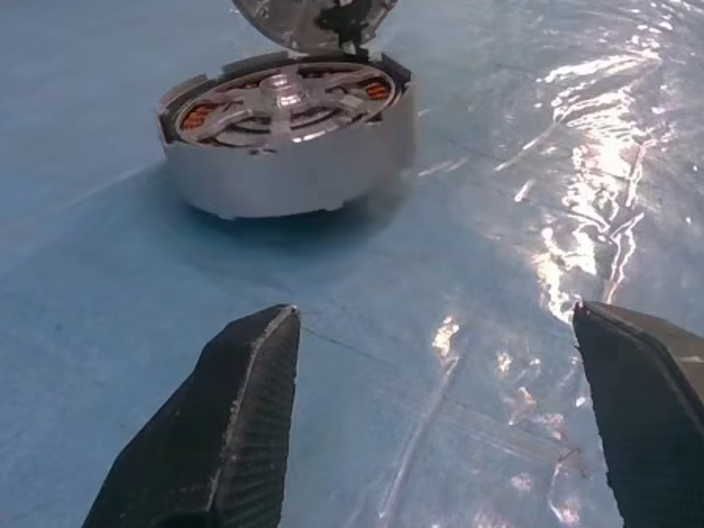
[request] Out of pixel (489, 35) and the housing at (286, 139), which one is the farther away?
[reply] pixel (489, 35)
